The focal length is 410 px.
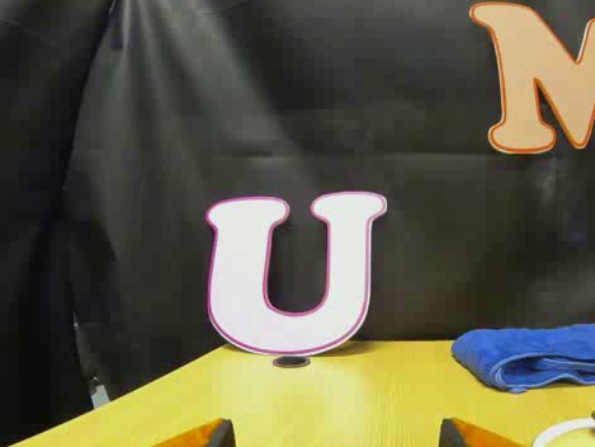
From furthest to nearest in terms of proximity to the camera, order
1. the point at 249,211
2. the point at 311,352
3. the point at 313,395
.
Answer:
the point at 249,211 → the point at 311,352 → the point at 313,395

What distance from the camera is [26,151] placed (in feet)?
2.048

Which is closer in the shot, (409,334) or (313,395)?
(313,395)

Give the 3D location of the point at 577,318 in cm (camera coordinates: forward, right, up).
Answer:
(60.5, 51.8, -19.5)

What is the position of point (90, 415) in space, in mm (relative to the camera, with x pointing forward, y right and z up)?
(332, -218, -214)

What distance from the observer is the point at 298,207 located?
75.5 cm

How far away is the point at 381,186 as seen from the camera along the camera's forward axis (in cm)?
70.9

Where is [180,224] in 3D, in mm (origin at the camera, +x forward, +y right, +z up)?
(753, -223, 0)

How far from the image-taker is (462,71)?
2.100 ft

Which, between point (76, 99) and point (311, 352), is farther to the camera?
point (76, 99)

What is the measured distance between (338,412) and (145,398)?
220 mm

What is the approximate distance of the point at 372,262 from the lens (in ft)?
2.331

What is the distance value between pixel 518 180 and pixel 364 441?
54.8 centimetres

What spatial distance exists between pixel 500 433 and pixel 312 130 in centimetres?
63.7

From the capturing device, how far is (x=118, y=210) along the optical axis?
0.704 meters

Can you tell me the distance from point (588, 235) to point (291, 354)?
579mm

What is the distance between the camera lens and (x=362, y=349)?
2.152ft

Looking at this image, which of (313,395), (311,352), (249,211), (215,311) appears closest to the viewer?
(313,395)

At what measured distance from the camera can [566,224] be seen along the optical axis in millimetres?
607

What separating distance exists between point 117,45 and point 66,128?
0.787ft

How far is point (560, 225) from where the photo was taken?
61.0 cm

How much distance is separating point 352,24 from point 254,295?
1.982 ft

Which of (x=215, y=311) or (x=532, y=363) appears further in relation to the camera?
(x=215, y=311)
